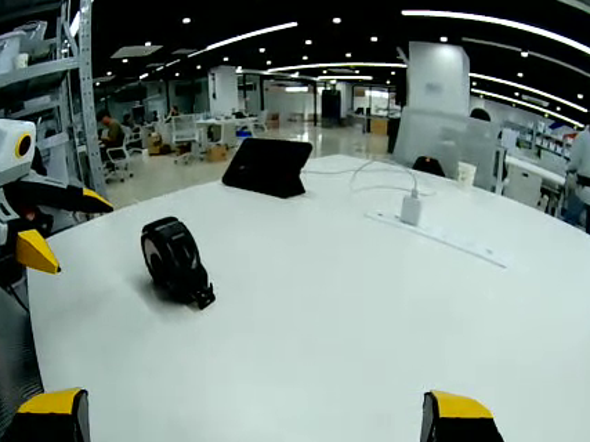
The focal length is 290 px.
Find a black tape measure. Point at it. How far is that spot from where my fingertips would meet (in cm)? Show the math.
Where the fingertips would meet: at (265, 383), depth ≈ 12.5 cm
Black tape measure: at (172, 254), depth ≈ 30.7 cm
Ahead = object depth - fingertip depth = 30.7 - 12.5 = 18.2 cm
Right of the fingertips ≈ -9.5 cm
Down from the fingertips ≈ -5.6 cm
Total distance = sqrt(ahead^2 + right^2 + down^2) = sqrt(18.2^2 + (-9.5)^2 + (-5.6)^2) = 21.3 cm
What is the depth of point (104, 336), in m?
0.277
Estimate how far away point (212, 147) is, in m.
4.212
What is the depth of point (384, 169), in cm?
90.1
